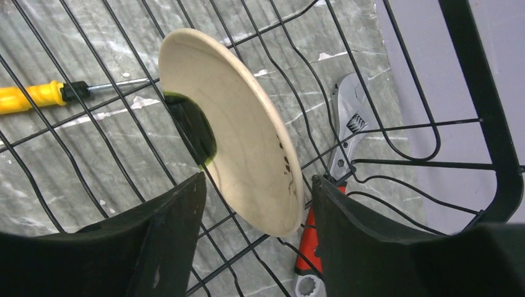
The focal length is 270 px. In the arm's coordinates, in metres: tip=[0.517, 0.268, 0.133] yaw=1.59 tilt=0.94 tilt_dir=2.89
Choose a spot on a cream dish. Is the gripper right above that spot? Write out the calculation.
Cream dish: pixel (235, 142)
Spot straight below the gripper: (226, 171)
Offset right in the image ≈ 0.001 m
Offset up in the image ≈ 0.023 m
Image right, in the arm's axes = (cos(yaw), sin(yaw)) = (cos(1.59), sin(1.59)) = (-0.019, 1.000)
Image up, in the arm's axes = (-sin(yaw), cos(yaw)) = (-1.000, -0.019)
Move = offset right × image right + offset up × image up = 0.001 × (-0.019, 1.000) + 0.023 × (-1.000, -0.019) = (-0.023, 0.001) m
Target = tip + move = (0.517, 0.268) + (-0.023, 0.001) = (0.494, 0.269) m
Length of the move = √((-0.023)² + 0.001²) = 0.023 m
Lined up (within 0.02 m)? 0.023 ≥ 0.02, so no
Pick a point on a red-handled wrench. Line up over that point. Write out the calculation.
Red-handled wrench: pixel (308, 249)
Spot straight below the gripper: (226, 171)
Offset right in the image ≈ 0.091 m
Offset up in the image ≈ -0.086 m
Image right, in the arm's axes = (cos(yaw), sin(yaw)) = (cos(1.59), sin(1.59)) = (-0.019, 1.000)
Image up, in the arm's axes = (-sin(yaw), cos(yaw)) = (-1.000, -0.019)
Move = offset right × image right + offset up × image up = 0.091 × (-0.019, 1.000) + (-0.086) × (-1.000, -0.019) = (0.084, 0.093) m
Target = tip + move = (0.517, 0.268) + (0.084, 0.093) = (0.601, 0.361) m
Length of the move = √(0.084² + 0.093²) = 0.125 m
Lined up before the move (within 0.02 m)? 0.125 ≥ 0.02, so no
